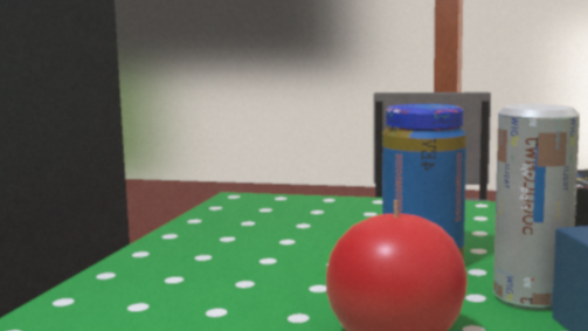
[request] What distance is the jar @ (426, 165) from the camera at, in cm? Number only.
[reply] 52.4
[request] Depth reading at point (454, 315), in cm? Number only.
[reply] 39.6
[request] Tell me the distance between the camera and point (552, 157). Measure in cm. Number only.
[reply] 44.2
[request] depth check: the can @ (533, 199) vs point (475, 136), which is farther
[reply] point (475, 136)
[request] Are the camera and point (400, 187) separated by more than 130 cm? Reply YES or NO.
[reply] NO.
[request] Next, the distance between point (400, 187) and point (552, 157). Measure in cm. Number only.
[reply] 12.8
